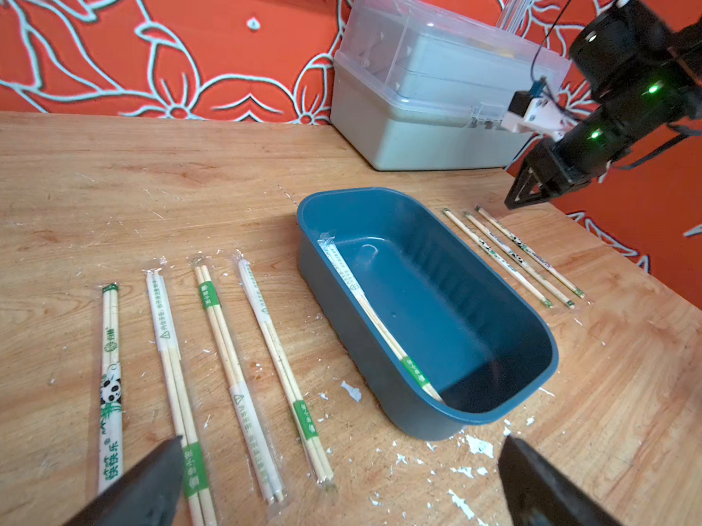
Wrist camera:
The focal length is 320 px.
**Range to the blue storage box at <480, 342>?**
Maybe 0.320 meters.

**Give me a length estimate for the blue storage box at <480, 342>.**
My estimate is 0.249 meters.

